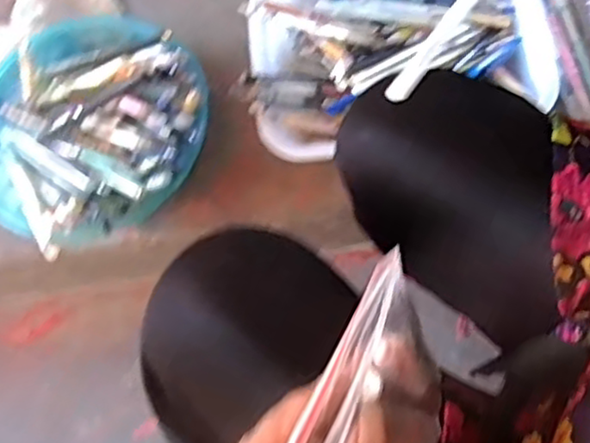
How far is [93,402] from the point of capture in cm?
91.0

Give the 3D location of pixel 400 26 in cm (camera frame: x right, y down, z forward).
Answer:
(10.6, -19.6, 65.9)

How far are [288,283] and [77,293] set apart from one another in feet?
1.801

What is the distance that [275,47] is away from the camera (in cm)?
68.1

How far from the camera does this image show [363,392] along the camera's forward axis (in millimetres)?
269

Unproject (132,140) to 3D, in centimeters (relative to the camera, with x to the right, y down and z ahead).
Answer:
(-14.3, -7.8, 66.9)

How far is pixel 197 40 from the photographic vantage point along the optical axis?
2.578ft

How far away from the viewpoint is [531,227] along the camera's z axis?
46.5 centimetres

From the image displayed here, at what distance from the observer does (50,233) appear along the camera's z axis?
633mm

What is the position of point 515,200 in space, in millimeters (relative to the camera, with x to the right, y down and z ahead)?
(158, -15, 465)

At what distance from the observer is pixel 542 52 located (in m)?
0.657

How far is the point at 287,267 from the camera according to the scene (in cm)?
46.5

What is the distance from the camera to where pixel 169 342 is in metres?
0.450
